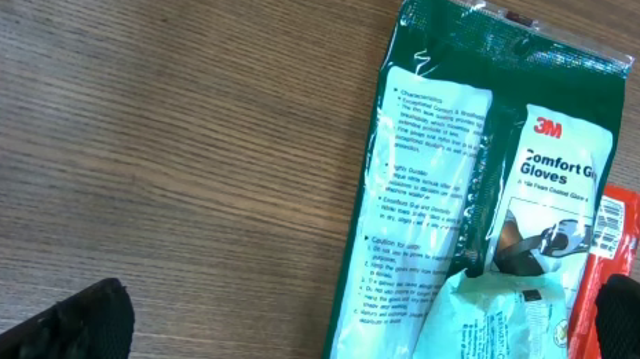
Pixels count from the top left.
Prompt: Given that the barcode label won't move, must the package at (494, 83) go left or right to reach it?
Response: Right

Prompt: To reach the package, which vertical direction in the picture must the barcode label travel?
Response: Up

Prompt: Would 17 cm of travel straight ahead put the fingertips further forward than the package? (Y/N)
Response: Y

